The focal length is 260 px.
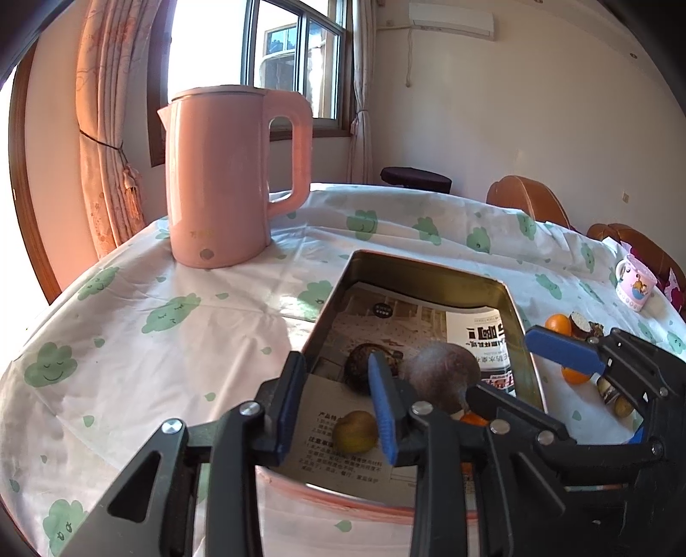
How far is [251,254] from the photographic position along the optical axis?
0.31m

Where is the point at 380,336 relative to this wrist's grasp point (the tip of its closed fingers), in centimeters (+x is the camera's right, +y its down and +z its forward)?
(3.7, 0.0, 8.1)

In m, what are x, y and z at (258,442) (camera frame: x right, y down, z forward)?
(-0.023, 0.045, 0.068)

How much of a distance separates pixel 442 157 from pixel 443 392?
2510mm

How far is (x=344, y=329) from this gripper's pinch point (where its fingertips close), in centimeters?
8.4

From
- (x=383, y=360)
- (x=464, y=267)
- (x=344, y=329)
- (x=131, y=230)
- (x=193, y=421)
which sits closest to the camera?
(x=383, y=360)

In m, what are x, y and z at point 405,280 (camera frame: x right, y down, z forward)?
(0.066, -0.012, 0.242)

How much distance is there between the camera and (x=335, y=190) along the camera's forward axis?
387 millimetres

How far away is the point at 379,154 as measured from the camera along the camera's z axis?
2.26 m

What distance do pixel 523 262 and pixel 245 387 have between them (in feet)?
1.36

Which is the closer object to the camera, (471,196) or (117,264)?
(117,264)

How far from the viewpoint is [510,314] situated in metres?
0.18

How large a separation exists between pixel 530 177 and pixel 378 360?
2.67m

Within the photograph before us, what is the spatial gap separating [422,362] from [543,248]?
0.39m

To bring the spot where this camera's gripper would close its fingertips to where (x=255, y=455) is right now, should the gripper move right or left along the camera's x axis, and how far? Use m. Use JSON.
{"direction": "left", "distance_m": 0.024}

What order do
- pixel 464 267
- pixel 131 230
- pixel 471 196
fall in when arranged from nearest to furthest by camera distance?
pixel 464 267 < pixel 131 230 < pixel 471 196

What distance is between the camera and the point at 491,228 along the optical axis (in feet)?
1.20

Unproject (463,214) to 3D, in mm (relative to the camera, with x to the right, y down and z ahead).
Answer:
(206, -127, 373)

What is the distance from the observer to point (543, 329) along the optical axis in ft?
0.39

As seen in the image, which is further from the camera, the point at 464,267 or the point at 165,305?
the point at 464,267

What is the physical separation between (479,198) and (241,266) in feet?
8.14

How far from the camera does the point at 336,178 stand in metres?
2.06

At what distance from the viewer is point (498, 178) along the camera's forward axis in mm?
1918

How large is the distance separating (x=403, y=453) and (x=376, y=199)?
1.219 ft

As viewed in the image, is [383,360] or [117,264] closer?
[383,360]

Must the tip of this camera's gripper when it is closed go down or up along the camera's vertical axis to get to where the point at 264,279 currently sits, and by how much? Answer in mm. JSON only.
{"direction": "up", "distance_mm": 50}

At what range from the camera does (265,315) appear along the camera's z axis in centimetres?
22.4
